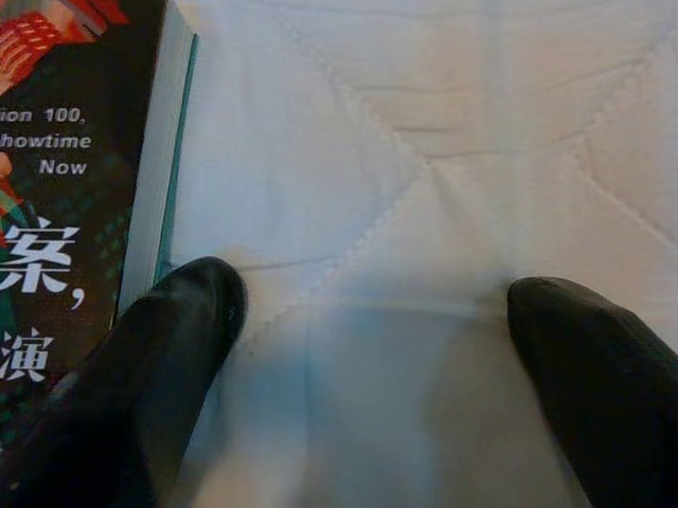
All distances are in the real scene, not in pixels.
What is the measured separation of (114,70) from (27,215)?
3.8 centimetres

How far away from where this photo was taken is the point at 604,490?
0.233 feet

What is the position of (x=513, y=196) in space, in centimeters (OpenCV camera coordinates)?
(4.2, -1.4, 10.4)

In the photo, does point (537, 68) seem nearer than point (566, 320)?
No

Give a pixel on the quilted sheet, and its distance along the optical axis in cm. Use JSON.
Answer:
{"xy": [423, 159], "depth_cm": 10.8}

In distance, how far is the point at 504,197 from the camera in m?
0.104

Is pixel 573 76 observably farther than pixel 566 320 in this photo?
Yes

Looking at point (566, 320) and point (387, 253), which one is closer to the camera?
point (566, 320)

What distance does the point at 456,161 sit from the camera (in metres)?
0.107

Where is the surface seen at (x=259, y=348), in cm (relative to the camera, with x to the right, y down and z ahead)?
(-1.9, 2.2, 10.0)

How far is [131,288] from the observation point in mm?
91

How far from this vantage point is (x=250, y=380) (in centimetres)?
9.8

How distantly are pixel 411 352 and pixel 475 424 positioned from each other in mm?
20

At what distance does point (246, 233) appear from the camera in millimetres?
106

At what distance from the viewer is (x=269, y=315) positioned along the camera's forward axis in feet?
0.335

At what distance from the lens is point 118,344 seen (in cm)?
6.4

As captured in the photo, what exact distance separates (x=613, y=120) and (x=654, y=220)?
27 mm

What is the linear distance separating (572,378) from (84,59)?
124 mm
